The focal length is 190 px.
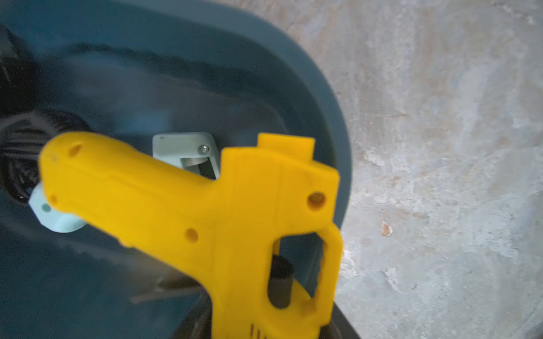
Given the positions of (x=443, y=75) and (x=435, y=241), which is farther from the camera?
(x=435, y=241)

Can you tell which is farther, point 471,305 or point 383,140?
point 471,305

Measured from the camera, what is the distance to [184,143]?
4.63 inches

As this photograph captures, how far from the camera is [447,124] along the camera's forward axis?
0.414 feet

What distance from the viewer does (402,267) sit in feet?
0.49

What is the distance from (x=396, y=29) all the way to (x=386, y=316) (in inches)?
7.66

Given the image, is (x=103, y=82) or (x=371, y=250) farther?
(x=371, y=250)

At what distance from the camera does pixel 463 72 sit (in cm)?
12.0

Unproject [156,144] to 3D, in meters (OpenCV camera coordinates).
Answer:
(-0.069, -0.014, 0.114)

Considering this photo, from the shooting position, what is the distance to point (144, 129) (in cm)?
12.7

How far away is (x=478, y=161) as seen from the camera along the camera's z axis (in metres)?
0.13

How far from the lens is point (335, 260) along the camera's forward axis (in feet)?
0.20

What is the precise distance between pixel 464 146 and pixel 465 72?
4.1 centimetres

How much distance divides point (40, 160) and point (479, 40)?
22.9cm

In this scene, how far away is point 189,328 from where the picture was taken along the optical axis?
6.1 centimetres

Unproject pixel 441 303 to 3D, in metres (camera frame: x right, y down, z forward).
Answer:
(0.136, 0.100, 0.157)

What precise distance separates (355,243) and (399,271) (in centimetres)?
4.2

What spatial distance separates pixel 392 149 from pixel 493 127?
5.8 cm

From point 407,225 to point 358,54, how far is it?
11.3 centimetres

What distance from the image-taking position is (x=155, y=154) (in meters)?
0.11

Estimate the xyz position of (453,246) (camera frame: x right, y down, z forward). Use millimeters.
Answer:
(132, 53, 145)
